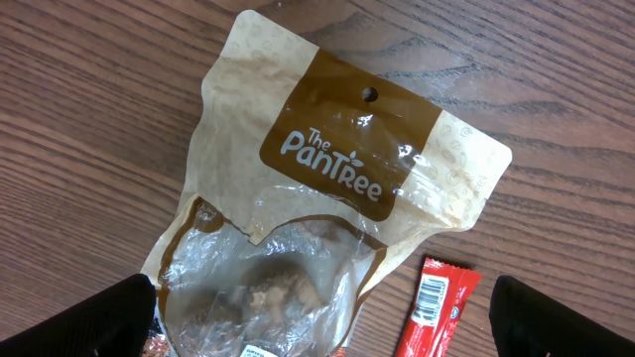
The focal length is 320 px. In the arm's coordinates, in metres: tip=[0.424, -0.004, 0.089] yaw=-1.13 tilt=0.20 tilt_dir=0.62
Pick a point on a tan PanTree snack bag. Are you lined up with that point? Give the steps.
Tan PanTree snack bag: at (338, 170)
Going straight down, the gripper lands at: (321, 213)
Gap right in the picture ≈ 0.008 m
Gap up in the picture ≈ 0.023 m
Picture right, in the arm's axes = (cos(yaw), sin(yaw)) = (cos(-1.13), sin(-1.13)) = (0.427, -0.904)
Picture up, in the arm's axes = (-sin(yaw), cos(yaw)) = (0.904, 0.427)
Move = gap right × picture right + gap up × picture up = 0.008 × (0.427, -0.904) + 0.023 × (0.904, 0.427) = (0.024, 0.003) m
New position = tip + move = (0.424, -0.004) + (0.024, 0.003) = (0.448, -0.001) m
Length of the move = √(0.024² + 0.003²) = 0.024 m
Lined up (within 0.02 m)? 0.024 ≥ 0.02, so no
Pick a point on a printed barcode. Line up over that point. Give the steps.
Printed barcode: at (433, 287)
Going straight down, the gripper lands at: (321, 213)
Gap right in the picture ≈ 0.066 m
Gap up in the picture ≈ -0.052 m
Picture right, in the arm's axes = (cos(yaw), sin(yaw)) = (cos(-1.13), sin(-1.13)) = (0.427, -0.904)
Picture up, in the arm's axes = (-sin(yaw), cos(yaw)) = (0.904, 0.427)
Move = gap right × picture right + gap up × picture up = 0.066 × (0.427, -0.904) + (-0.052) × (0.904, 0.427) = (-0.019, -0.082) m
New position = tip + move = (0.424, -0.004) + (-0.019, -0.082) = (0.405, -0.086) m
Length of the move = √((-0.019)² + (-0.082)²) = 0.084 m
Already lined up (within 0.02 m)? 0.084 ≥ 0.02, so no
